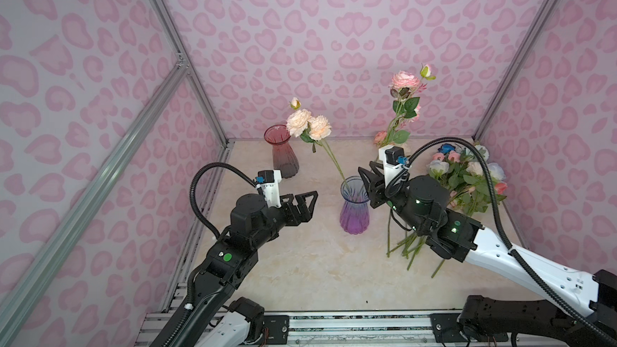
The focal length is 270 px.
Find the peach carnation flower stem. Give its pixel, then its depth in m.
(312, 130), 0.705 m
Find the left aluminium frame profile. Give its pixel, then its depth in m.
(184, 70), 0.907 m
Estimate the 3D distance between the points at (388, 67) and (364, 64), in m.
0.093
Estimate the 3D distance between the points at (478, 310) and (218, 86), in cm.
112.4
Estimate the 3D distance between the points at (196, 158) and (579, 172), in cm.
129.8
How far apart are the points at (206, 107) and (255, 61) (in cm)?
30.0
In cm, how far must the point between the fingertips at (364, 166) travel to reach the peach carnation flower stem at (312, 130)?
16.9
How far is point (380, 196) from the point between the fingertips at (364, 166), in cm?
10.7
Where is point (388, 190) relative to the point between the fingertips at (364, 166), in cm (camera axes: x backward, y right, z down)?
12.6, 3.6, 4.7
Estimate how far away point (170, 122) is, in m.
0.897
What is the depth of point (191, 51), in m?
0.944
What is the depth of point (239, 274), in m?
0.502
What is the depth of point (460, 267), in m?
0.857
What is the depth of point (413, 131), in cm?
125.9
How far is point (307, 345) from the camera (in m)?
0.724
